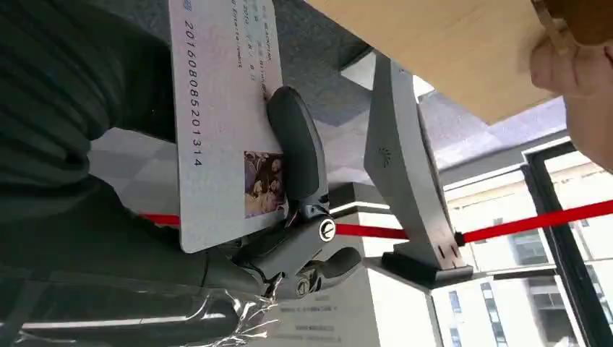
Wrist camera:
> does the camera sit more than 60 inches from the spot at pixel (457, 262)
No.
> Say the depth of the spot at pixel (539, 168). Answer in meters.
2.887 meters from the camera.
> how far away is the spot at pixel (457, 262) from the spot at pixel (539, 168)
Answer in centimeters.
About 240.2 centimeters apart.
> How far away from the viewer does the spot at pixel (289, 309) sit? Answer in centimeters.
Estimated at 339.1 centimeters.
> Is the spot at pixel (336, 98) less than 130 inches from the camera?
Yes.
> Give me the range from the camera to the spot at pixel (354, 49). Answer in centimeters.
It's roughly 141.0 centimeters from the lens.
